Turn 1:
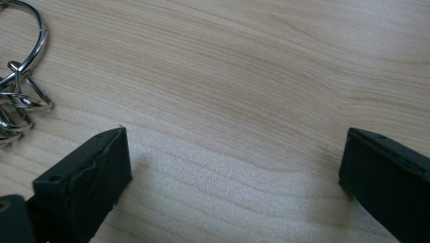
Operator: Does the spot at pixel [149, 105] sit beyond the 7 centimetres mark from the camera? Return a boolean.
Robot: true
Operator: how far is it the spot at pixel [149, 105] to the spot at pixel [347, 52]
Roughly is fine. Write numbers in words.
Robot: twelve centimetres
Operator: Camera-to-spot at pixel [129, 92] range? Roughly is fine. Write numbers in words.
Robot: twelve centimetres
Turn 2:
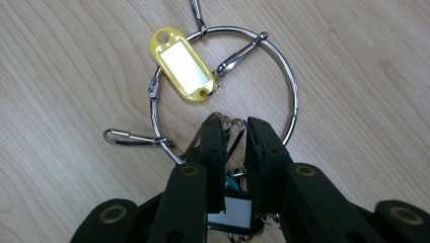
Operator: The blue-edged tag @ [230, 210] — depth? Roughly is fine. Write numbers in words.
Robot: eleven centimetres
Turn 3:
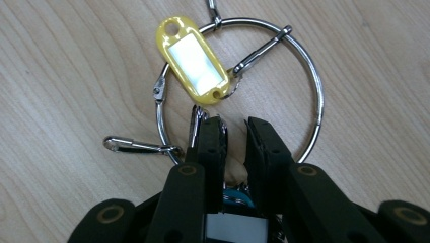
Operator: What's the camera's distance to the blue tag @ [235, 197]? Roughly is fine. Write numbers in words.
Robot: nine centimetres
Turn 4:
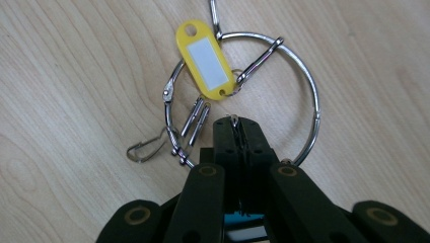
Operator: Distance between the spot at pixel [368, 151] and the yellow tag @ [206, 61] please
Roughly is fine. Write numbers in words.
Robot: eleven centimetres
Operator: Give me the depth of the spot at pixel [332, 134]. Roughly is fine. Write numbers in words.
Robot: thirteen centimetres
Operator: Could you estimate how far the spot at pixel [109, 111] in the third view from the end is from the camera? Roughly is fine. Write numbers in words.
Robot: thirteen centimetres
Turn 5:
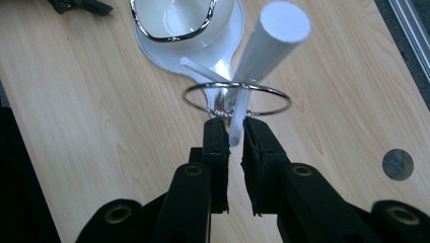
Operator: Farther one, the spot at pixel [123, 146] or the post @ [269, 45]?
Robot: the spot at pixel [123, 146]
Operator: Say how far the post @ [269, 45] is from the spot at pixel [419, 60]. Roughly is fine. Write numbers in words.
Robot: one hundred thirty-four centimetres
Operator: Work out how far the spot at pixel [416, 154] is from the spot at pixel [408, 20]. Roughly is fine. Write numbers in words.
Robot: one hundred four centimetres
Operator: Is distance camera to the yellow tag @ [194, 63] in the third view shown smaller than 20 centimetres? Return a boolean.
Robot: true
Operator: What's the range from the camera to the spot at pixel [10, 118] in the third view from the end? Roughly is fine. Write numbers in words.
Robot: twelve centimetres
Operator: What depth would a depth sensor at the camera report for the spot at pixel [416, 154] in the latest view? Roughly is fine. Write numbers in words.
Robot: thirty-five centimetres
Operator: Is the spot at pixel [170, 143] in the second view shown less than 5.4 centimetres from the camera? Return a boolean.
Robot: false
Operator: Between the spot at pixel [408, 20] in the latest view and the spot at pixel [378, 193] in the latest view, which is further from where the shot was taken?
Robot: the spot at pixel [408, 20] in the latest view
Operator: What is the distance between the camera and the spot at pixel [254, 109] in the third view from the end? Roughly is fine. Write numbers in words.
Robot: twelve centimetres
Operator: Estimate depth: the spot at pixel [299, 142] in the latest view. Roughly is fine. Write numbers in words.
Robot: thirty-four centimetres
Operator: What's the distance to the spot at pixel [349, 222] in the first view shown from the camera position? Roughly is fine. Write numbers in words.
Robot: nine centimetres
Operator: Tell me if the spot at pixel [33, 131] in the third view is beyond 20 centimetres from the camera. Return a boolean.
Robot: false
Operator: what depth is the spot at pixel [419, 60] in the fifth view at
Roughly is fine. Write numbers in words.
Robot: one hundred two centimetres
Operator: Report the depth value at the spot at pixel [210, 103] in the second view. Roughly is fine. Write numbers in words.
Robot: thirteen centimetres
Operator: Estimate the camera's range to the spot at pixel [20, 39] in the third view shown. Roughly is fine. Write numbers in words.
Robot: twelve centimetres
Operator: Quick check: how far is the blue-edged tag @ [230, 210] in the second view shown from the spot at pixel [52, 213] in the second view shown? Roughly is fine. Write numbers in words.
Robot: ten centimetres
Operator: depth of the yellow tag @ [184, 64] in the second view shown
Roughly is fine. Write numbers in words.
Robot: thirteen centimetres
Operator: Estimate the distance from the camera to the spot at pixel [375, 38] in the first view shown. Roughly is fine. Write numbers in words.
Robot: fourteen centimetres
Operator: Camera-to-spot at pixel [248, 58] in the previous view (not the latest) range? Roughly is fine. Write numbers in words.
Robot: thirteen centimetres
